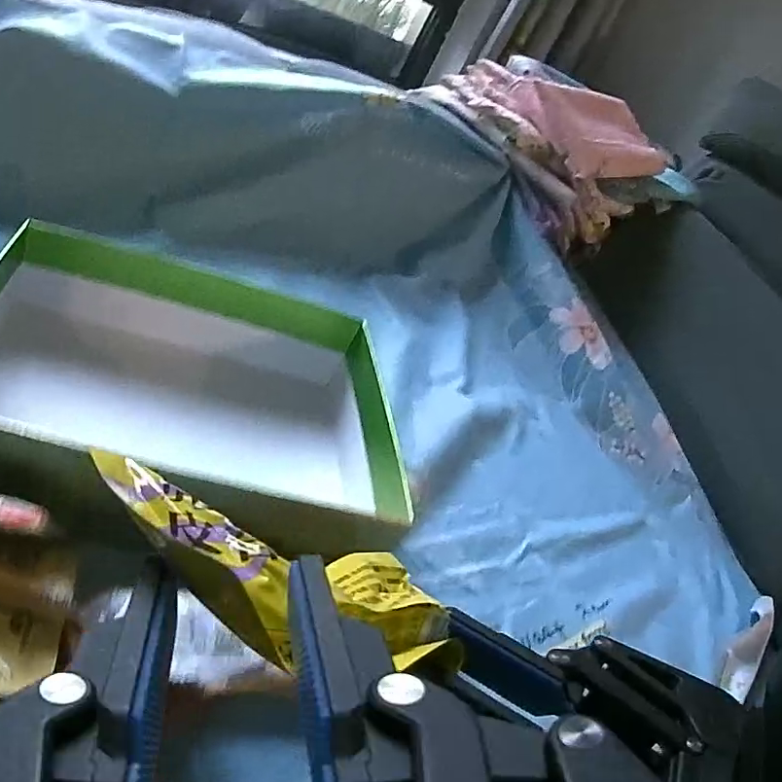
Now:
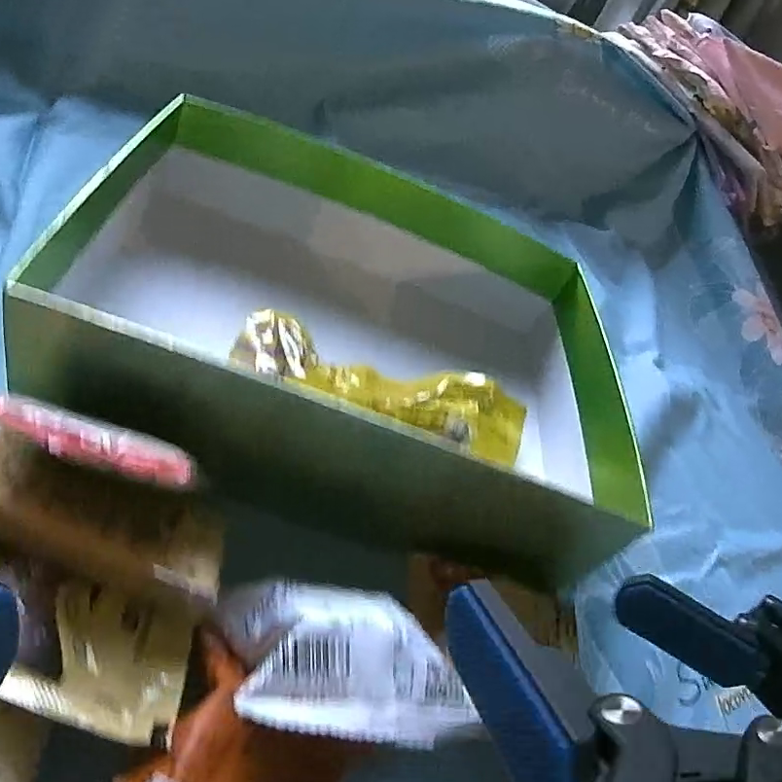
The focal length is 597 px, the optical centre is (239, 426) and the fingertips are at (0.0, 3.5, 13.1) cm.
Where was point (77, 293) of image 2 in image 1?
out of view
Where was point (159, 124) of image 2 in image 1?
[9, 249]
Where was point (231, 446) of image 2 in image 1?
[79, 500]
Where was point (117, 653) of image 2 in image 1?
[8, 647]
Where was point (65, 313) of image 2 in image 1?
out of view
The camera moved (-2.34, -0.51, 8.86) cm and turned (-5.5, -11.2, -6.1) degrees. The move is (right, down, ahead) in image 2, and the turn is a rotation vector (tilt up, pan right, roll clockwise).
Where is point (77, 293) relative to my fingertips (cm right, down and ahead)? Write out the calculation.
In image 1: out of view, so can't triangulate
Estimated depth ~ 26.0 cm
Right of the camera ~ -7.4 cm
Down from the camera ~ -6.1 cm
Offset = (right, down, depth) - fingertips = (-7.4, -6.1, 26.0) - (0.0, 3.5, 13.1) = (-7.4, -9.6, 12.9) cm
Would the fingertips close on that exact spot? no
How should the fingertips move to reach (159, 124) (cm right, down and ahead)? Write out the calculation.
In image 1: (9, 249)
Lens distortion: too large to triangulate
Estimated depth ~ 28.2 cm
Right of the camera ~ -4.2 cm
Down from the camera ~ -15.8 cm
Offset = (right, down, depth) - fingertips = (-4.2, -15.8, 28.2) - (0.0, 3.5, 13.1) = (-4.2, -19.3, 15.1) cm
Would the fingertips close on that exact spot? no
